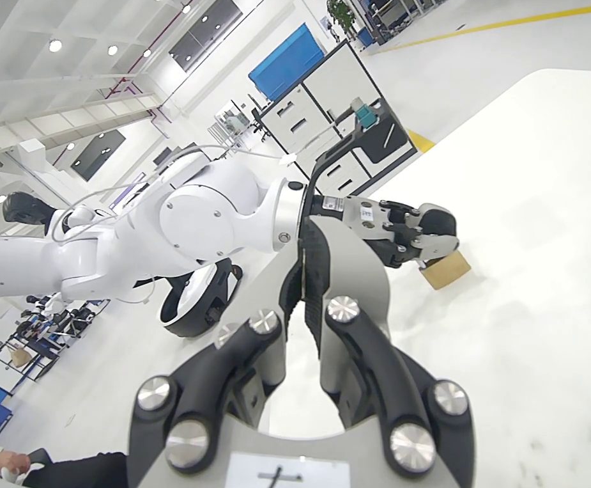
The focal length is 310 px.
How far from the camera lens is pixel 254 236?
0.289 metres

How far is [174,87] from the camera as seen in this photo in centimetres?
559.2

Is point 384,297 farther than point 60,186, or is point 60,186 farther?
point 60,186

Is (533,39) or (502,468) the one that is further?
(533,39)

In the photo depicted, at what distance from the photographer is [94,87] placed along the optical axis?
5060 millimetres

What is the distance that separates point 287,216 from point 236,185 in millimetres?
58

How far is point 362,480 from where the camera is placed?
0.053 m

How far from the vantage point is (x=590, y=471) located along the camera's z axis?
161 mm

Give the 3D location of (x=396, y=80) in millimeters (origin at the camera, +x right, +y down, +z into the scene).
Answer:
(1273, -2032, 3692)

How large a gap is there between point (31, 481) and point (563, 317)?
144.2 cm

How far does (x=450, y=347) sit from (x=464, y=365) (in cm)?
2.2

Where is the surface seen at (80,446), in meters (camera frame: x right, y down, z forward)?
(-1.703, 1.606, 2.313)

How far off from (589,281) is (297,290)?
0.843 feet

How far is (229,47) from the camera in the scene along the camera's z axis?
5303 millimetres

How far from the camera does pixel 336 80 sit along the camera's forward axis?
156.8 centimetres

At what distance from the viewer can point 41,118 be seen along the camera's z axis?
4.340 meters

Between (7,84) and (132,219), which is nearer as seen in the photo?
(132,219)

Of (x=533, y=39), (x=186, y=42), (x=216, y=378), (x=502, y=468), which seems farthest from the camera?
(x=186, y=42)

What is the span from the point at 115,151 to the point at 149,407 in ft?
21.251

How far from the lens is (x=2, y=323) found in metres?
4.207

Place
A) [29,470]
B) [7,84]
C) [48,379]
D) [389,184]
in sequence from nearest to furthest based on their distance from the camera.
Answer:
1. [389,184]
2. [29,470]
3. [7,84]
4. [48,379]

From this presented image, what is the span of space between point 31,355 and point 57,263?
556.7 cm

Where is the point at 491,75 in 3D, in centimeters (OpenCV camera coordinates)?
(146.0, -125.1, 217.1)
